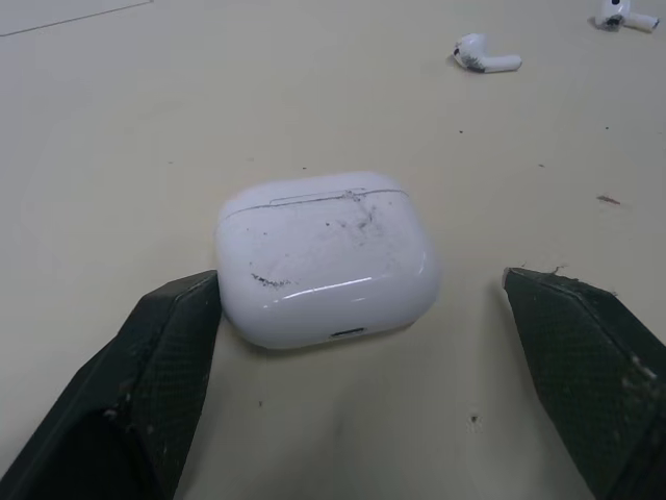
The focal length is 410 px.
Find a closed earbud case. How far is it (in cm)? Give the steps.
Location: (325, 255)
Edges: (219, 276), (429, 241)
Span in the image = √((429 - 219)² + (276 - 241)²) = 213 px
Physical span ≈ 4.8 cm
Depth = focal length · physical span / span in the image = 410 · 4.8 / 213 = 9.2 cm
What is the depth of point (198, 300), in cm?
8.0
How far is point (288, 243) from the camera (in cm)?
8.9
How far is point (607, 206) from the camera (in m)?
0.132
